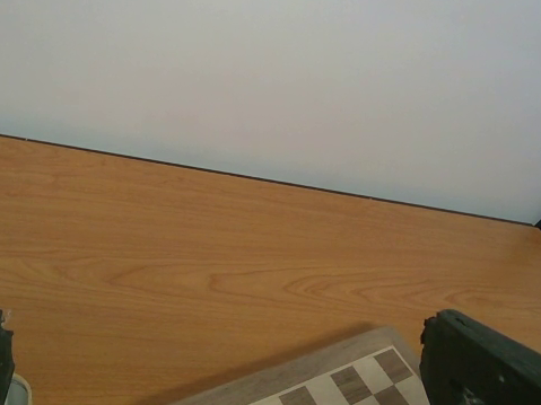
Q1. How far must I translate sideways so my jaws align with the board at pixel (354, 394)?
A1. Approximately 12.4 centimeters right.

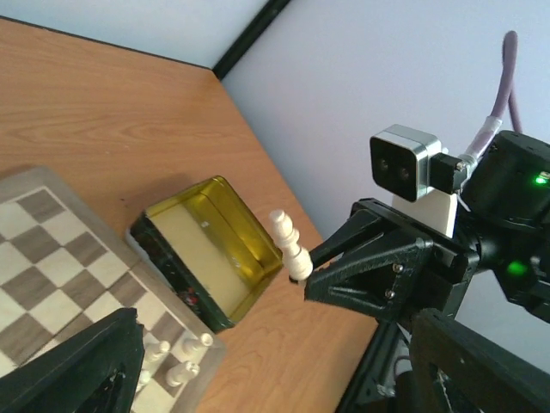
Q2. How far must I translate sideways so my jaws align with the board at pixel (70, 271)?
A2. Approximately 19.3 centimeters left.

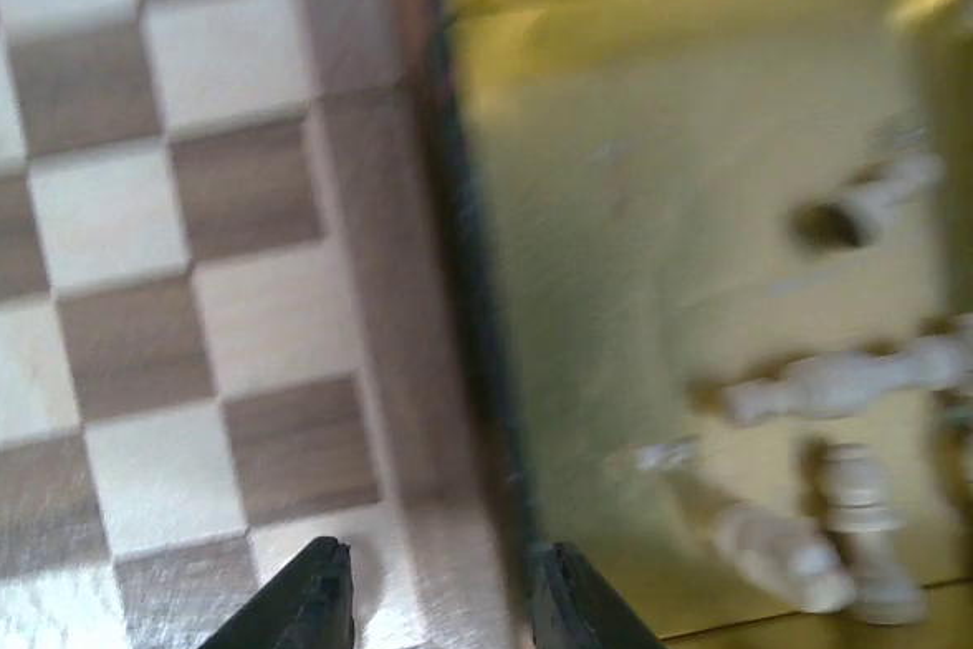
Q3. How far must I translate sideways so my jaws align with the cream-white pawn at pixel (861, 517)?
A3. Approximately 10.0 centimeters right.

